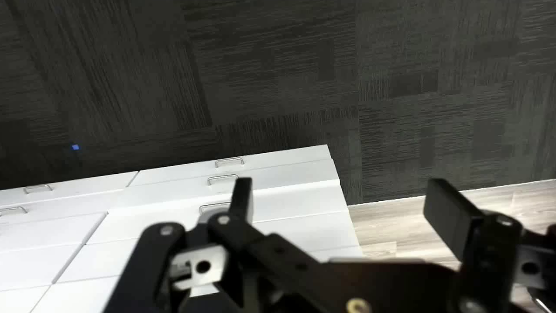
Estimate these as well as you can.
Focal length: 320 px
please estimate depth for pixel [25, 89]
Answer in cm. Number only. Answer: 130.0
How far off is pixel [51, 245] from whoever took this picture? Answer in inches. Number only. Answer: 38.4
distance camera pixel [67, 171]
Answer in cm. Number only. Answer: 148.0
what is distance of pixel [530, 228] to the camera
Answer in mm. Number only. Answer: 1626
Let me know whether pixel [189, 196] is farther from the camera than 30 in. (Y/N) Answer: Y
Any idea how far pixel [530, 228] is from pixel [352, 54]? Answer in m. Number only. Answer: 1.322
